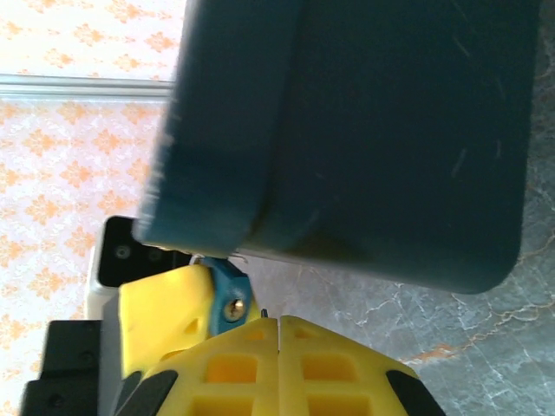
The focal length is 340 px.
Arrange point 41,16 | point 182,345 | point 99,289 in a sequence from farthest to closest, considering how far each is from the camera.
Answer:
point 41,16 > point 99,289 > point 182,345

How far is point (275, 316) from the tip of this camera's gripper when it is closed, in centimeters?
24.1

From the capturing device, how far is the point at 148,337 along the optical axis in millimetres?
110

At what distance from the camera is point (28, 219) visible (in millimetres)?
643

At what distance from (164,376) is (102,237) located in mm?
154

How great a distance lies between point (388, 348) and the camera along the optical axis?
17.4 centimetres

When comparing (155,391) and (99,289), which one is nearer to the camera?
(155,391)

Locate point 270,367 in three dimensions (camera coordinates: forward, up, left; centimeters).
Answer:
(6.6, -3.2, 0.2)

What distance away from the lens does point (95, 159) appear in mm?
714

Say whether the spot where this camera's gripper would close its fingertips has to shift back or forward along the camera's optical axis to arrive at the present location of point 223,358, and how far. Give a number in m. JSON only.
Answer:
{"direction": "back", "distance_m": 0.022}

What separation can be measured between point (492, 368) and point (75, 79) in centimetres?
84.4

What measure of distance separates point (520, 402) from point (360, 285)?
0.09 meters

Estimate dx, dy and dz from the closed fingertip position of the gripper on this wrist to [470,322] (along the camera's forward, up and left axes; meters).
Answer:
(0.035, -0.010, -0.072)

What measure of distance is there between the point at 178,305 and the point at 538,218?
4.64 inches

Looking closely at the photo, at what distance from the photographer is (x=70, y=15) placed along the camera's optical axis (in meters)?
0.56

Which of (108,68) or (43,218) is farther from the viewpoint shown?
(108,68)

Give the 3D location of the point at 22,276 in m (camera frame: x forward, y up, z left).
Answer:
(0.618, -0.132, 0.475)

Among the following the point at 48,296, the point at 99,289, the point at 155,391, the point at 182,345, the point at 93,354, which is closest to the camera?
the point at 155,391

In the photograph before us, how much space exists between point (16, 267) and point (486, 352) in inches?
29.58

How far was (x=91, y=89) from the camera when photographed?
0.72 meters

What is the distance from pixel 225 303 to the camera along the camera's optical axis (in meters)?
0.11

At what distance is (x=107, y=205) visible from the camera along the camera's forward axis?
27.55 inches

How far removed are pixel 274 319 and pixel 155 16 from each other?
26.19 inches

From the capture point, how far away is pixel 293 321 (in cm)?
8.6

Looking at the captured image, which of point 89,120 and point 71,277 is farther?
point 89,120

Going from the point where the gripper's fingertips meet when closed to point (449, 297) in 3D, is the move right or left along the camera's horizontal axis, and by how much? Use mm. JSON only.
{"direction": "right", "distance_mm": 68}

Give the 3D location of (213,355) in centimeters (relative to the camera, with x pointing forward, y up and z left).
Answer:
(7.1, -3.2, 1.4)
